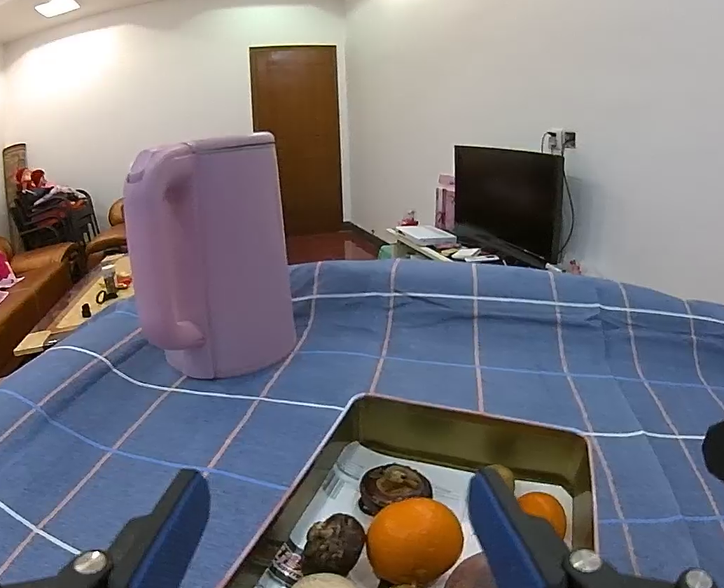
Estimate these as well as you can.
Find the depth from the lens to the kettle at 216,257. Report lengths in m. 0.345 metres
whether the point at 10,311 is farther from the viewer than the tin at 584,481 yes
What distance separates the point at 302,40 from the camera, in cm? 388.4 centimetres
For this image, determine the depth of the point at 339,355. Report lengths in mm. 408 millimetres
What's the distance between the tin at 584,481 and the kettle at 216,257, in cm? 31.6 centimetres
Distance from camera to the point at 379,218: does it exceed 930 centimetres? no
